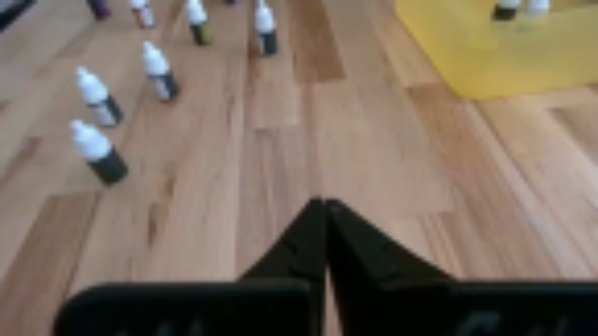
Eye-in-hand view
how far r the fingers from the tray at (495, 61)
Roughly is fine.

The fingertips are 7 in from the tray at (495, 61).

